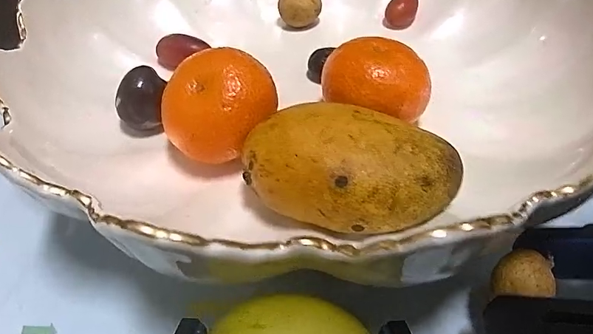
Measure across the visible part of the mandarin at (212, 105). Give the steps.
True span ~ 4.6 cm
Edge pixels: (177, 148), (253, 57)
Span in pixels = sqrt((253 - 177)**2 + (148 - 57)**2) = 119 px
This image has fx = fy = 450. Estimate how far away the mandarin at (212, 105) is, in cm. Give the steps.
Distance from the camera = focal length * true span / span in pixels = 450 * 4.6 / 119 = 17.4 cm
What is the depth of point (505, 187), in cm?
15.5
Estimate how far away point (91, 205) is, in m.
0.104
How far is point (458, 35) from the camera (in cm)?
23.9
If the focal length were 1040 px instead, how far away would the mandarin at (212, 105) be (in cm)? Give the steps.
Distance from the camera = focal length * true span / span in pixels = 1040 * 4.6 / 119 = 40.2 cm
